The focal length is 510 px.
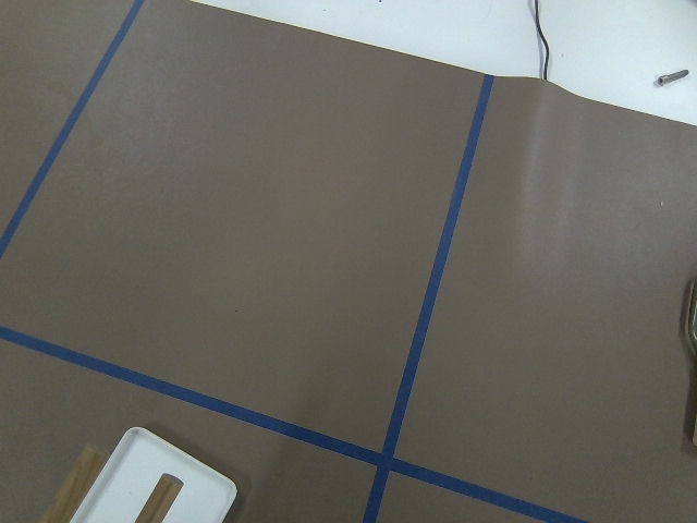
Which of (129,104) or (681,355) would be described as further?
(129,104)

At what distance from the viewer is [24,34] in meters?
0.559

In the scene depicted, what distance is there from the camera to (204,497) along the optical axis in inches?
16.09

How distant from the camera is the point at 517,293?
460 mm

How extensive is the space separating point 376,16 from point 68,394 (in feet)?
1.920

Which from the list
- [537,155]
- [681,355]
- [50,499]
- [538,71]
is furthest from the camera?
[538,71]

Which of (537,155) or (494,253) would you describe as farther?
(537,155)

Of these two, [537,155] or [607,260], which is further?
[537,155]

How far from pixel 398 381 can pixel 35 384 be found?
1.036ft

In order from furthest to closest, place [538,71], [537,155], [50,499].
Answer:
1. [538,71]
2. [537,155]
3. [50,499]

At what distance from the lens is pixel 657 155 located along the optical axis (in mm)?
503

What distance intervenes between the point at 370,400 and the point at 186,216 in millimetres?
245

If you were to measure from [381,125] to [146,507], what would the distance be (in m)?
0.405

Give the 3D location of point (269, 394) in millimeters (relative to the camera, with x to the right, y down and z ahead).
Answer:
(-68, 112, 435)

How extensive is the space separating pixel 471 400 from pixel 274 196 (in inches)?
10.26

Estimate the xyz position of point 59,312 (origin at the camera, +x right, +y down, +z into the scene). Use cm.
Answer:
(-26.3, 4.3, 46.0)

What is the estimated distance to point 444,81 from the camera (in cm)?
53.3

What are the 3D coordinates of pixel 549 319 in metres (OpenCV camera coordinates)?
(0.179, 0.049, 0.452)

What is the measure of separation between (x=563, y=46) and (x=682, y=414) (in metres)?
0.484

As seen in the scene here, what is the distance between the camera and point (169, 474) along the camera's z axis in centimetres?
41.4

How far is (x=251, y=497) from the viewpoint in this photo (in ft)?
1.345

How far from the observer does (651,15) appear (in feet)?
2.254

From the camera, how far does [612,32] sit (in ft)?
2.226
